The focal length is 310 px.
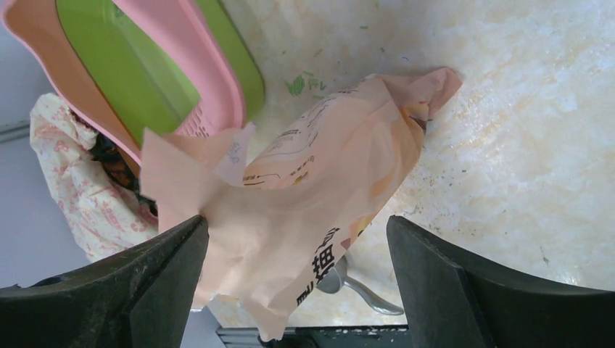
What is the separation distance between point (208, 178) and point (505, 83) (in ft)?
0.96

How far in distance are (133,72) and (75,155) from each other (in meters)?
0.26

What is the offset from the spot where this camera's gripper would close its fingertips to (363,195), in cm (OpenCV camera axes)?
(4.2, -0.7, 6.7)

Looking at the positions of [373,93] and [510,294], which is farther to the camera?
[373,93]

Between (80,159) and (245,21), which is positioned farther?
(80,159)

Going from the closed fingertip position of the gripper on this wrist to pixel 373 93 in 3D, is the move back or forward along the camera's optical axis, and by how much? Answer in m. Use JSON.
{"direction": "forward", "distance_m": 0.122}

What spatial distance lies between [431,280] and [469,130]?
27.6 cm

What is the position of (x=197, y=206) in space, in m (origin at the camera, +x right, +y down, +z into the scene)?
(-0.051, 0.014, 0.145)

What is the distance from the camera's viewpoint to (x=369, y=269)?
49.1 centimetres

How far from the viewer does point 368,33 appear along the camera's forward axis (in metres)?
0.34

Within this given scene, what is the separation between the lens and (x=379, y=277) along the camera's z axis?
1.602 feet

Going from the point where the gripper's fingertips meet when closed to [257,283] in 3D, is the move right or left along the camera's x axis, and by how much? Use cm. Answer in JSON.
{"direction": "left", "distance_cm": 2.6}

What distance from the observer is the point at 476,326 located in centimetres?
7.4

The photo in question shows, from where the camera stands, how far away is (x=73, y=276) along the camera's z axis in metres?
0.08

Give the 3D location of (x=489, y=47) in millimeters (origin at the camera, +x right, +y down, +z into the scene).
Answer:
(169, -120, 288)

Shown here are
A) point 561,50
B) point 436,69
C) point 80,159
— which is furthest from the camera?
point 80,159

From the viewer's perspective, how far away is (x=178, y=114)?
57.3 cm

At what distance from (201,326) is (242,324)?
172mm

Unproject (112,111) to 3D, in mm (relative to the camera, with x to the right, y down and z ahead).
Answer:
(-328, -109, 522)

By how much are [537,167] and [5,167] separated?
40.57 inches

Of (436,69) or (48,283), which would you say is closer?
(48,283)

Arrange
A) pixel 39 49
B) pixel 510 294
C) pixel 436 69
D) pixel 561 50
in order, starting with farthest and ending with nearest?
pixel 39 49, pixel 436 69, pixel 561 50, pixel 510 294

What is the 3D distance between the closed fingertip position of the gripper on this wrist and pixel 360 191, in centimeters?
7.6

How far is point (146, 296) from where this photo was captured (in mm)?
89

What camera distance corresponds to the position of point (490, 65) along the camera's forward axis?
29.4 centimetres

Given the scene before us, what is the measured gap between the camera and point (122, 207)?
2.030 ft

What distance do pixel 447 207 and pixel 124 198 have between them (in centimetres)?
59.6
